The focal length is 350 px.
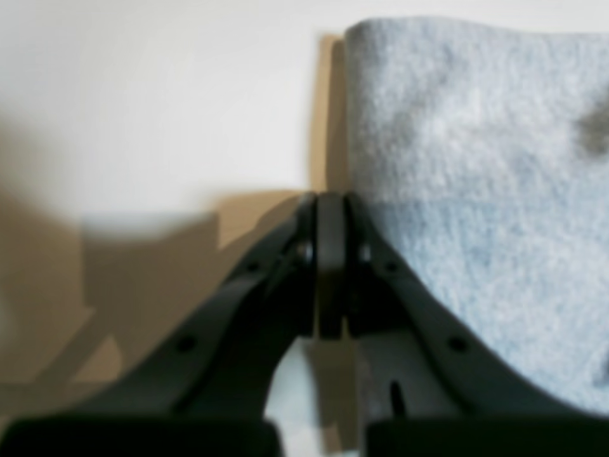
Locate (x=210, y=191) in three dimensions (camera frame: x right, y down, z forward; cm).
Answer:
(-3.2, -1.3, 12.1)

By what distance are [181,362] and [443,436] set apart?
0.145ft

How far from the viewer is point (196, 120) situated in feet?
0.376

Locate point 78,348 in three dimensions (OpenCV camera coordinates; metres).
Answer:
(-0.089, 0.047, 0.141)

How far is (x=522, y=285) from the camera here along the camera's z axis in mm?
122

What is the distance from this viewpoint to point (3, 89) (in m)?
0.115

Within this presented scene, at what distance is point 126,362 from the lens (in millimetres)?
141

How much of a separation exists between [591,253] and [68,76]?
0.634 ft

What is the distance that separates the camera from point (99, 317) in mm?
137

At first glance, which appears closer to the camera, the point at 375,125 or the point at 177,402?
the point at 177,402

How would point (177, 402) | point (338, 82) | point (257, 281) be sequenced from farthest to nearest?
point (338, 82)
point (257, 281)
point (177, 402)

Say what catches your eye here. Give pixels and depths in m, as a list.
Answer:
- T-shirt [516, 190]: 0.116 m

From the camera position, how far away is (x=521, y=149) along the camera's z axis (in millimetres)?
118

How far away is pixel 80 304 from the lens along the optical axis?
0.447 feet

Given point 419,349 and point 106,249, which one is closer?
point 419,349

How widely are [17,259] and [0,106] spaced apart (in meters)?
0.054

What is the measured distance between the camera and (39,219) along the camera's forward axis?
5.02 inches
